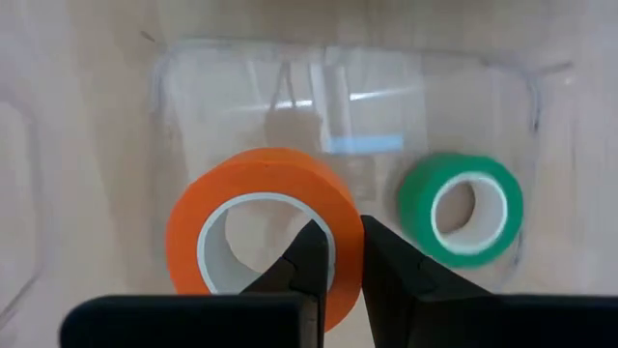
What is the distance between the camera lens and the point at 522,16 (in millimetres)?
177

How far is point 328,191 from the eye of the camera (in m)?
0.09

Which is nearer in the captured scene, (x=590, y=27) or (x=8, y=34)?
(x=8, y=34)

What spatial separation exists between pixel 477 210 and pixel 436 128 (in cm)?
5.6

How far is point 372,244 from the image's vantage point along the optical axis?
0.08 meters

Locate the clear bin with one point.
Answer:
(338,67)

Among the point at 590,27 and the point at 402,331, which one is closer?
the point at 402,331

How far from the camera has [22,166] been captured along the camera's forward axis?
0.17 meters

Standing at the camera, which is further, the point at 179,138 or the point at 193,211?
the point at 179,138

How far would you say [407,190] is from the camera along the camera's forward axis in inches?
7.06

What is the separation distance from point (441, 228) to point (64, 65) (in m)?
0.23

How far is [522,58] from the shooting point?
181 millimetres

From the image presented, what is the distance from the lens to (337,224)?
90mm

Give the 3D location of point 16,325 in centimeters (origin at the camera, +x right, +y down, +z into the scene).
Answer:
(-16.9, 8.6, 17.9)

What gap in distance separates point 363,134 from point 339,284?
0.347ft

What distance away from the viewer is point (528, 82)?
0.18 meters

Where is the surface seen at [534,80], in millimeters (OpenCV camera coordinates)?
(133, -56, 184)

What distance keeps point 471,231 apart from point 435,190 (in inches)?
1.65
